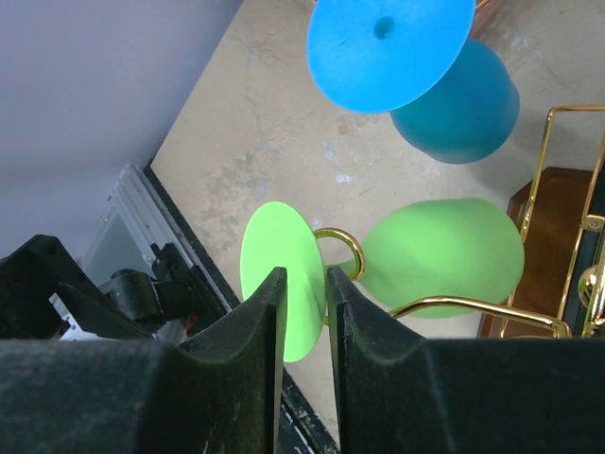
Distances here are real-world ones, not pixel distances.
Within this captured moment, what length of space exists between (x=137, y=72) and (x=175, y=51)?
0.069 m

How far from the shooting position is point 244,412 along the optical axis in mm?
62

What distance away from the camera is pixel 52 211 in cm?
67.5

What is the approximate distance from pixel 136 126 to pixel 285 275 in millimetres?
633

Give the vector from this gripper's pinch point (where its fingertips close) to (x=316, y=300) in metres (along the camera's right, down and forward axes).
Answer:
(0.004, 0.013, 0.007)

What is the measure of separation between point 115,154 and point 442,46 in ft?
2.196

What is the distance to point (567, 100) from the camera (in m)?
0.343

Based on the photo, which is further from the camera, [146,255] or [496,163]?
[146,255]

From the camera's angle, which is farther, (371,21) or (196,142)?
(196,142)

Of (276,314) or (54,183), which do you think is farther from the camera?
(54,183)

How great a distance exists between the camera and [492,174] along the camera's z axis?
37.7 centimetres

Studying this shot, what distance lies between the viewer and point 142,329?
12.51 inches

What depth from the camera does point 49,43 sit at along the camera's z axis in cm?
48.4

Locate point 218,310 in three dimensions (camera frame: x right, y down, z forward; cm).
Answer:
(-14.1, 12.3, 57.9)

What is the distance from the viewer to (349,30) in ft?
0.542

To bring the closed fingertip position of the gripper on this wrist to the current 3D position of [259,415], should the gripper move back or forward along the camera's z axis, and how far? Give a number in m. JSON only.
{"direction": "back", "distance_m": 0.078}

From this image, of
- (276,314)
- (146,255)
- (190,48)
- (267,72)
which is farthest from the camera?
(146,255)

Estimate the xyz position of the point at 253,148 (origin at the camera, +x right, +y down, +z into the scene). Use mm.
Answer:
(-82, -125, 552)

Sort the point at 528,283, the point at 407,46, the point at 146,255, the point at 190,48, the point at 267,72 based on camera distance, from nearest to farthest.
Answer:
the point at 407,46 → the point at 528,283 → the point at 267,72 → the point at 190,48 → the point at 146,255

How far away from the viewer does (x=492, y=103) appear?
230 millimetres

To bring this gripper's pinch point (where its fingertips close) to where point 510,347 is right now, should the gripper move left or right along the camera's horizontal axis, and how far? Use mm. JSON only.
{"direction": "right", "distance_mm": 20}

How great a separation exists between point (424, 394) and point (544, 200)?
1.223ft

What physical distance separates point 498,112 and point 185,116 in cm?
53.4

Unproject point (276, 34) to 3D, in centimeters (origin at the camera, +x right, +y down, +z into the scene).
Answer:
(-4.6, -28.3, 52.8)

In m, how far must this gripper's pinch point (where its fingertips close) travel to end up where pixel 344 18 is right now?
0.114

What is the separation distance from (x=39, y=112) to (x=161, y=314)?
34.7 cm

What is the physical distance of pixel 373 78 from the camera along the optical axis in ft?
0.527
